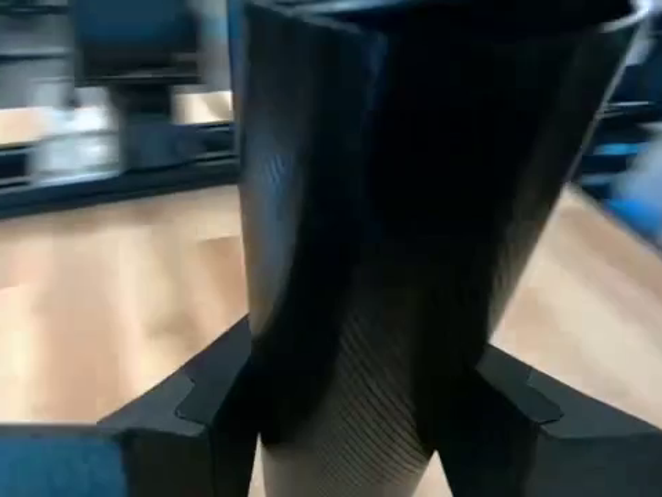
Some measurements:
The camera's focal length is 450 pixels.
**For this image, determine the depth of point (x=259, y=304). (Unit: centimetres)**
7.2

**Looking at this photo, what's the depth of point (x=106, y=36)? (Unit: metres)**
0.257

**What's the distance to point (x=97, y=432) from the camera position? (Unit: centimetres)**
3.4

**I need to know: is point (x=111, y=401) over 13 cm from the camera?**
yes

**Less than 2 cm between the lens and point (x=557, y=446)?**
no

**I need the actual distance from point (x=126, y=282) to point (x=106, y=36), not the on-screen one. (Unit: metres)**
0.149

